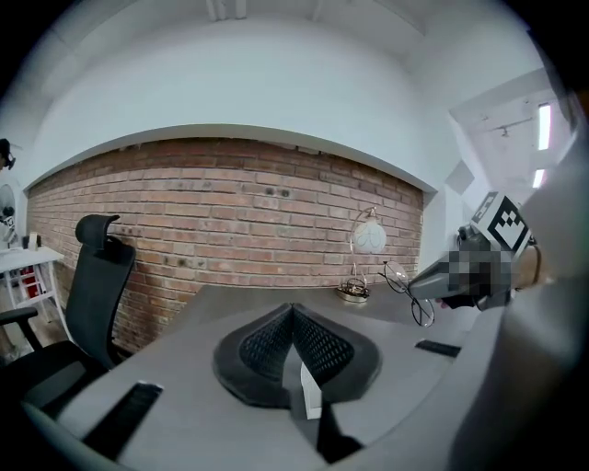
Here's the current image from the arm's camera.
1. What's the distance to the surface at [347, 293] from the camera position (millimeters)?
about 556 mm
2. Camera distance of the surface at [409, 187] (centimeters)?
about 79.8 cm
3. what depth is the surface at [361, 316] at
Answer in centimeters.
about 42.4 cm
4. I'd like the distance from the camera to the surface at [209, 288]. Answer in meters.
about 0.537 m
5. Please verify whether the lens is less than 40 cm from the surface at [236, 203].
no
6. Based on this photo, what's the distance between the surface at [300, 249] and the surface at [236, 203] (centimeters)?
about 36.2 cm
